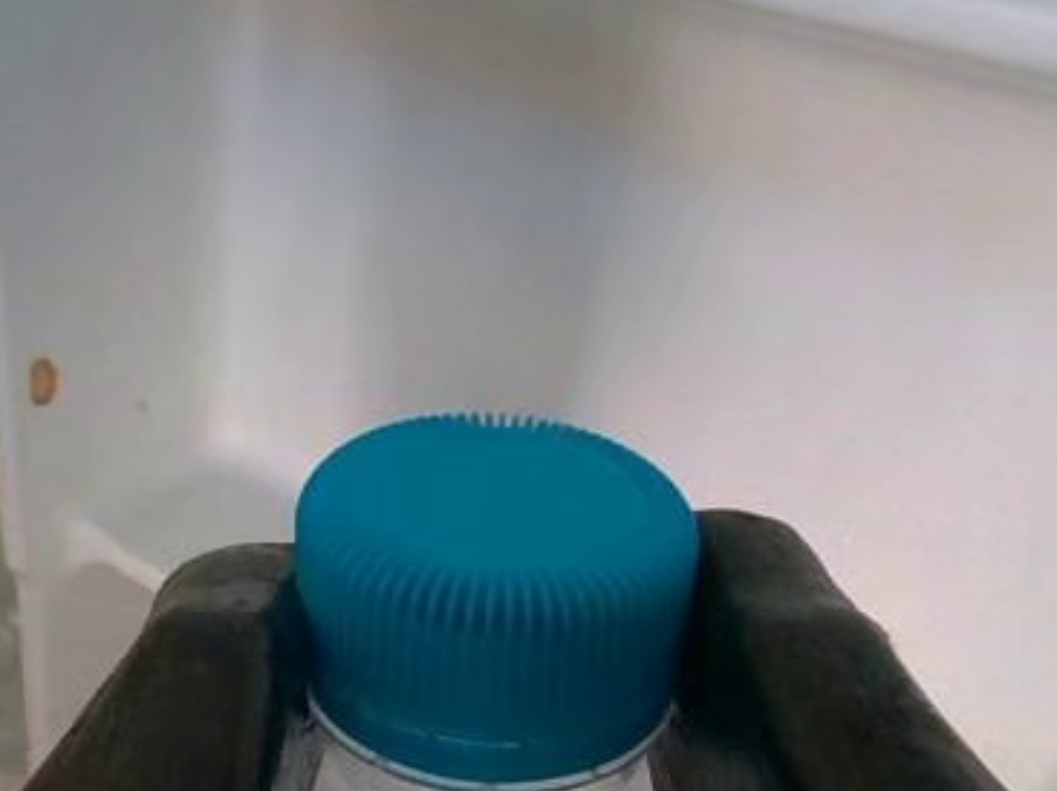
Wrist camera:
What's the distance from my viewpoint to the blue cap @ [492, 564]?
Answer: 8 cm
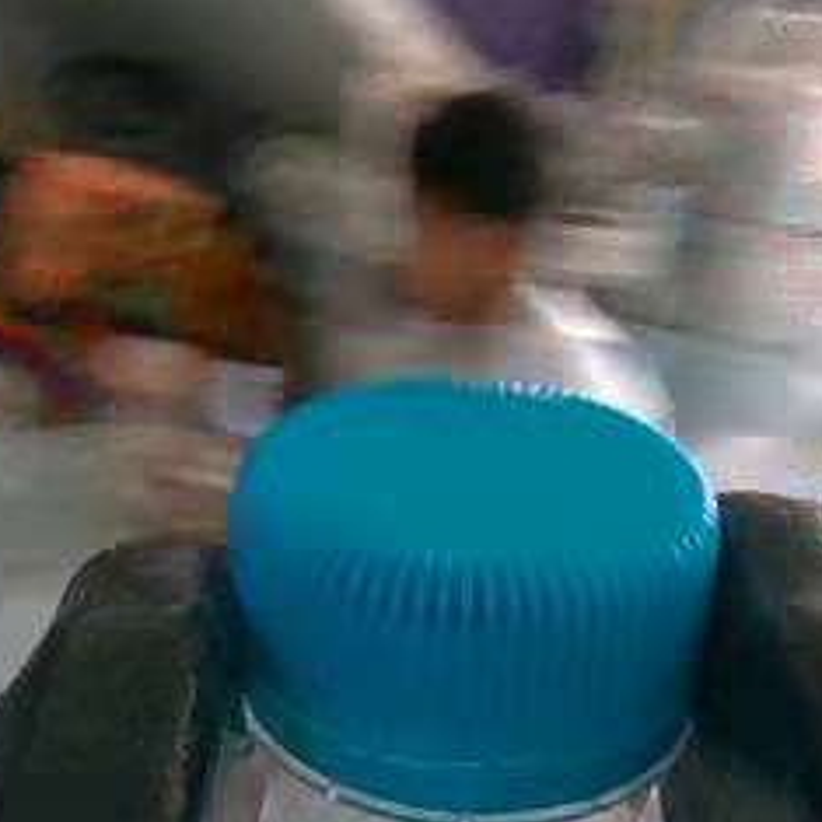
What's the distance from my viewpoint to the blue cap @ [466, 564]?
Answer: 8 cm
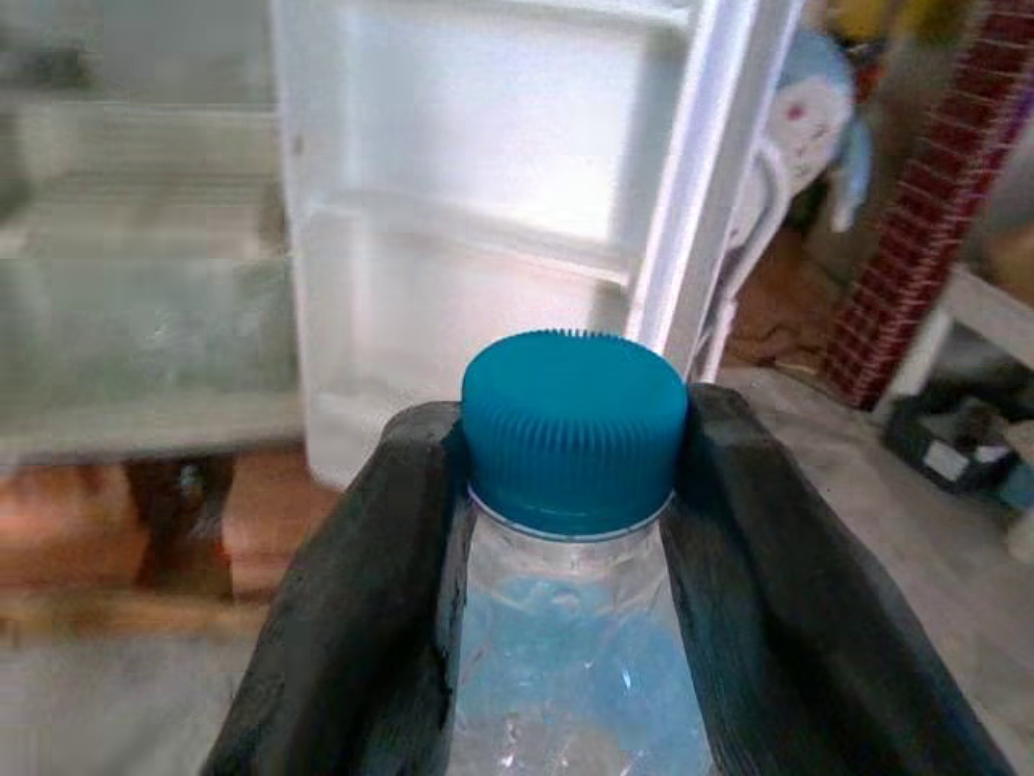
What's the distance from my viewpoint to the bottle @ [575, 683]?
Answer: 10 cm
